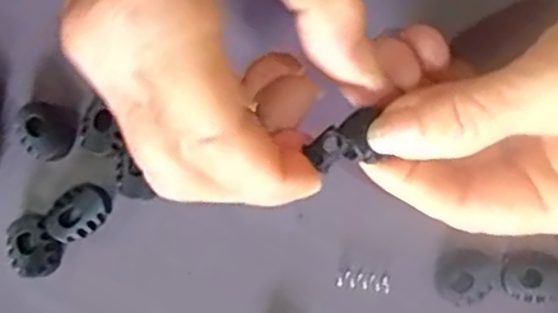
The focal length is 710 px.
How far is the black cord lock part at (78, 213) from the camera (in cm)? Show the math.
Opposite edges: (51, 237), (104, 188)
Actual size ≈ 2.6 cm
Apparent size = sqrt((104 - 51)^2 + (237 - 188)^2) = 72 px
Distance from the camera = focal length * actual size / apparent size = 710 * 2.6 / 72 = 25.6 cm
